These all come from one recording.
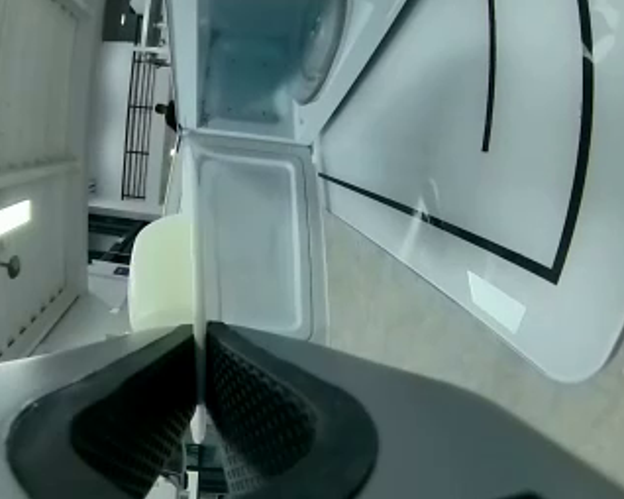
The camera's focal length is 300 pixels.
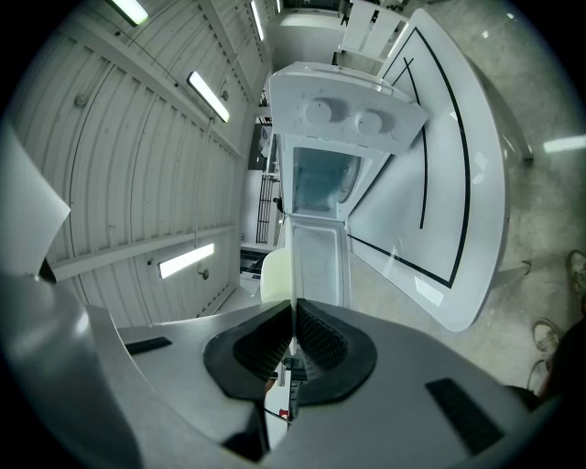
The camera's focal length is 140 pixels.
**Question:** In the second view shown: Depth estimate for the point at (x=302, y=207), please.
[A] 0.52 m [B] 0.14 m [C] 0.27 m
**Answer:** A

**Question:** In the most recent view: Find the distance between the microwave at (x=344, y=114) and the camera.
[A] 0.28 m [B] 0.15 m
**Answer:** B

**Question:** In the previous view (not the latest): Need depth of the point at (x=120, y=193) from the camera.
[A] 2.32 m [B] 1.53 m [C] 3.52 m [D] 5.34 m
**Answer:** D

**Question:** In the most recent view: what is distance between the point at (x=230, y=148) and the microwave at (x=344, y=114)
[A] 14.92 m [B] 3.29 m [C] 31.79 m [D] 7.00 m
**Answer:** B

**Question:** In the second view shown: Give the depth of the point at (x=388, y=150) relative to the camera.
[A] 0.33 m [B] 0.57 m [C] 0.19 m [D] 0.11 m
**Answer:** C

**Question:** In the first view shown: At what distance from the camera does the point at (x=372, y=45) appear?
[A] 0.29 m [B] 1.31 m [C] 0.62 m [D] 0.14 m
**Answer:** A

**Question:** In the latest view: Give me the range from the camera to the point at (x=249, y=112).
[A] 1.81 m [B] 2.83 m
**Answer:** B

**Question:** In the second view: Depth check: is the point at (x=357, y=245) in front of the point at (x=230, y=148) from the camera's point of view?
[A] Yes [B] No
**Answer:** A

